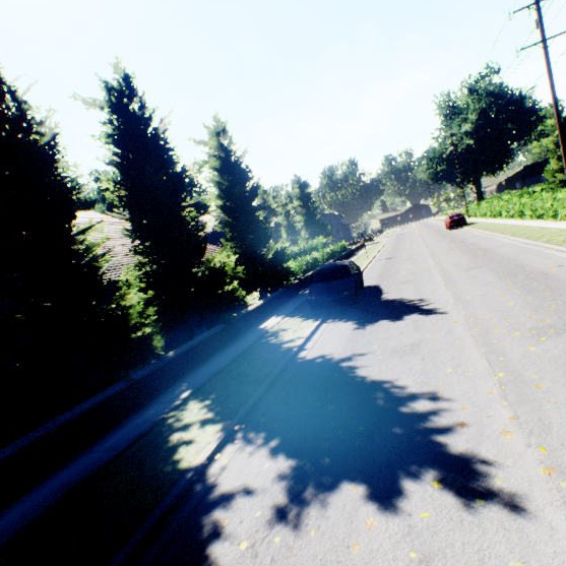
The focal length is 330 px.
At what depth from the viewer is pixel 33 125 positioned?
8538mm

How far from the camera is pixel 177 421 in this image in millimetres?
6776

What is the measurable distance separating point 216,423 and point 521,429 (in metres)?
4.82

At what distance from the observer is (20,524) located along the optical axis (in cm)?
490

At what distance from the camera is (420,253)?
23059mm

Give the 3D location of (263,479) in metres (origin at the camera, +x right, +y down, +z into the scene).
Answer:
(-0.25, 2.64, 4.42)

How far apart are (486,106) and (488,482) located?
67676mm

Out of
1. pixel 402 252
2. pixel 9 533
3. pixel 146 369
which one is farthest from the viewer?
pixel 402 252

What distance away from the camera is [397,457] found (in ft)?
13.2

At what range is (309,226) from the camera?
62.8 metres

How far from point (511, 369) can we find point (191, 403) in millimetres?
6374

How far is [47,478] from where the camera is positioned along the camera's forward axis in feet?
19.8

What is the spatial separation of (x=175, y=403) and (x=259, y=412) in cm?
251

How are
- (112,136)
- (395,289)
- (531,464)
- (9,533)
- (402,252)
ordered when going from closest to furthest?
(531,464), (9,533), (112,136), (395,289), (402,252)

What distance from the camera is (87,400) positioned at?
7360mm

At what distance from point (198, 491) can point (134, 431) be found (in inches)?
118

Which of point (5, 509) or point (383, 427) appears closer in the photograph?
point (383, 427)

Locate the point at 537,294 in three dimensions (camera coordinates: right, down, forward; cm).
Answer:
(667, 29, 819)

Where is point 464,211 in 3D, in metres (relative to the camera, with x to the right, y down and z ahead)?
(31.03, -12.10, 53.66)

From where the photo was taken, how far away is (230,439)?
224 inches

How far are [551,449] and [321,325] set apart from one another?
8068 millimetres

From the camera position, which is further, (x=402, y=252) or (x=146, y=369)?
(x=402, y=252)

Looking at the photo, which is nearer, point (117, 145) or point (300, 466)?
point (300, 466)
